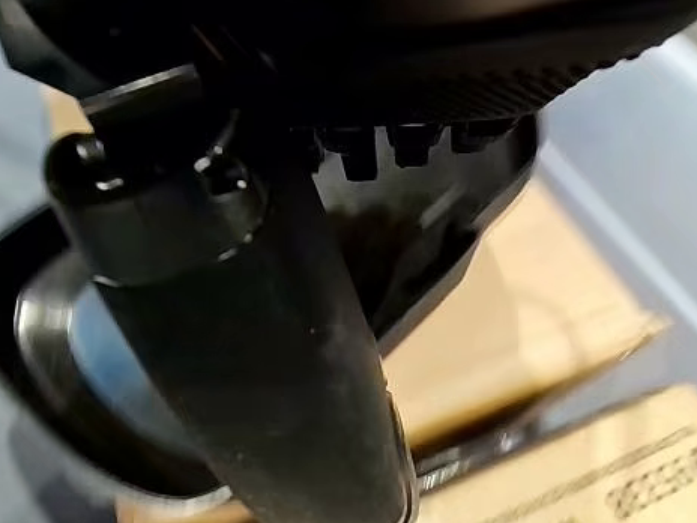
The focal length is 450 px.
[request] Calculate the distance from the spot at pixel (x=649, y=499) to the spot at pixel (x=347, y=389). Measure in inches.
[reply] Close to 5.4 in.
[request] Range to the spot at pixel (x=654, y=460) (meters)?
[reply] I'd estimate 0.148 m.
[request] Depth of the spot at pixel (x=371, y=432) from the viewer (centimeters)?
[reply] Approximately 7.7 cm.
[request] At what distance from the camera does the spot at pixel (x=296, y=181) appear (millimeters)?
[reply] The depth is 61 mm.
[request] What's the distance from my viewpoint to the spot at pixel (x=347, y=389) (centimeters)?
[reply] Somewhere near 7.0 cm.
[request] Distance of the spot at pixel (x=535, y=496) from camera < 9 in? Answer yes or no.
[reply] Yes
